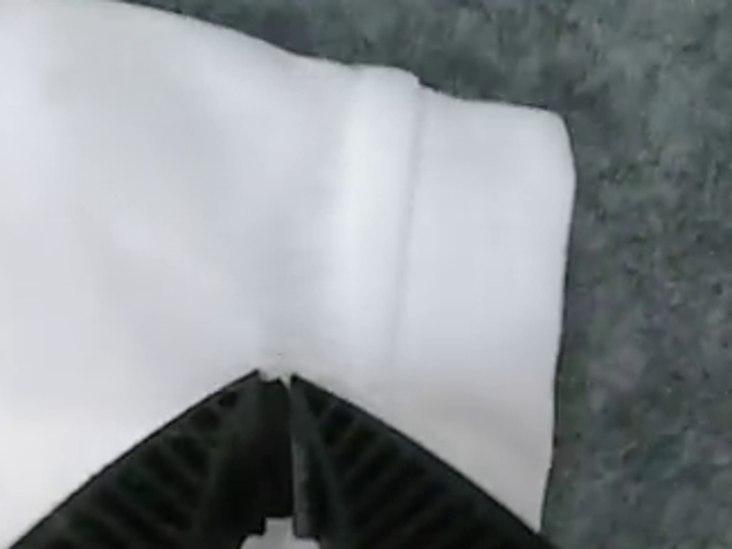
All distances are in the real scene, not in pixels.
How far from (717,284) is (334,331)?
0.058 metres

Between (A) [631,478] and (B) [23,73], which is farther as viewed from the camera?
(A) [631,478]

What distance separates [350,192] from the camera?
12.8cm

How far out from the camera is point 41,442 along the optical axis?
12.8 centimetres

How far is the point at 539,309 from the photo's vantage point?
13.5 centimetres

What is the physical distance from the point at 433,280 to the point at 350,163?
0.019 metres

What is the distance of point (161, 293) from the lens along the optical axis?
0.417 feet

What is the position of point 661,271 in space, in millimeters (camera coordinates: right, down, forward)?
(42, 0, 146)

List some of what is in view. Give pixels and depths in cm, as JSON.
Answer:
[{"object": "sleeve hem", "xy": [379, 217], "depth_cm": 12.8}]

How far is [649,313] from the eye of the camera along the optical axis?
0.482 ft

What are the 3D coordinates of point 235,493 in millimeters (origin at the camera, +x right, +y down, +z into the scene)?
(-15, 25, 114)

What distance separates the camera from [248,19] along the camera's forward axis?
13.1cm

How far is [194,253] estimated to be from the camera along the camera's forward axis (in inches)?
5.01

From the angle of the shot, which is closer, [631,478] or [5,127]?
[5,127]

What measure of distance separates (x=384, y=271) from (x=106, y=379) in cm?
3.7

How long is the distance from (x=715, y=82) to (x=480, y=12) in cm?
3.5

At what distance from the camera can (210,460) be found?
0.371ft
